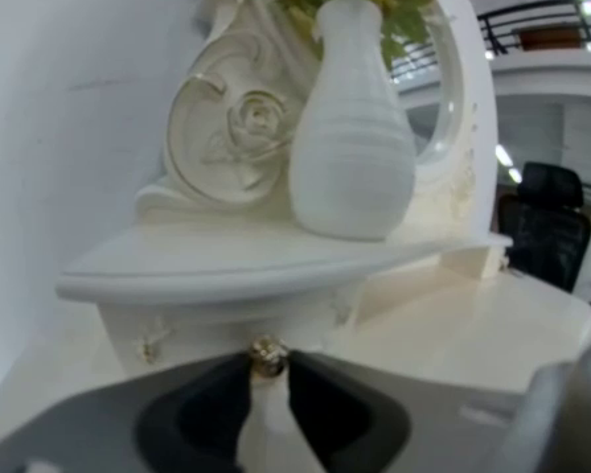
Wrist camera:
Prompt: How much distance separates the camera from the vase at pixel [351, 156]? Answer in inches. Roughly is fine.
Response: I'd estimate 5 inches.

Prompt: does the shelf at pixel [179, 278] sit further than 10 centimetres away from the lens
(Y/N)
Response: N

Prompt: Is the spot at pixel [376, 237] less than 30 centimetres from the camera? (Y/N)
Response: Y

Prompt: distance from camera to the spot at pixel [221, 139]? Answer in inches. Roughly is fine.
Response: The camera is 7 inches from the spot at pixel [221, 139].

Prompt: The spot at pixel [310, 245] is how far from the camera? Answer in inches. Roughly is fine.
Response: Roughly 5 inches from the viewpoint.

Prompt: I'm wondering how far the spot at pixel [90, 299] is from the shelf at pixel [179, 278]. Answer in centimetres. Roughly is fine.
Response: Around 4 centimetres, point to point.

